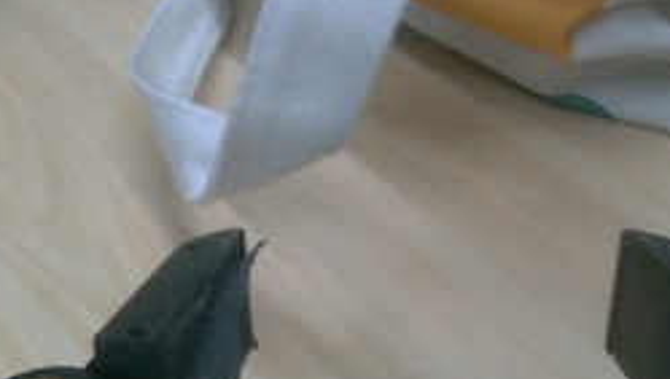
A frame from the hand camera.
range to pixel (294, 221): 17.3 cm
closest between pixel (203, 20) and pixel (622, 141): pixel (622, 141)
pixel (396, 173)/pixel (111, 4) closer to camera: pixel (396, 173)
